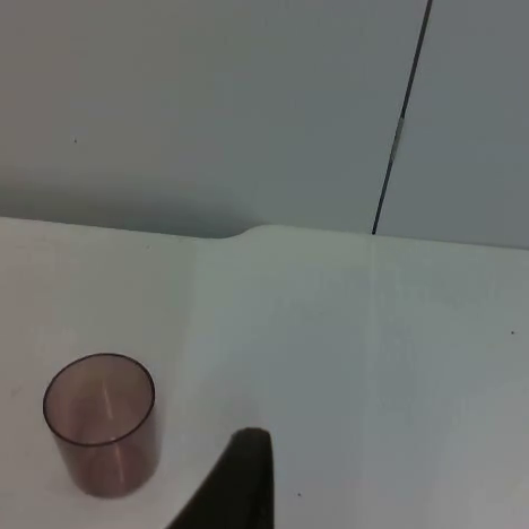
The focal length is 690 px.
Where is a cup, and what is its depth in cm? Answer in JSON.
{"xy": [100, 398], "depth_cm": 49.6}
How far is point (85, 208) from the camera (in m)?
0.72
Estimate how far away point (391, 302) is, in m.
0.67
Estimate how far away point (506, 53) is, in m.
0.56
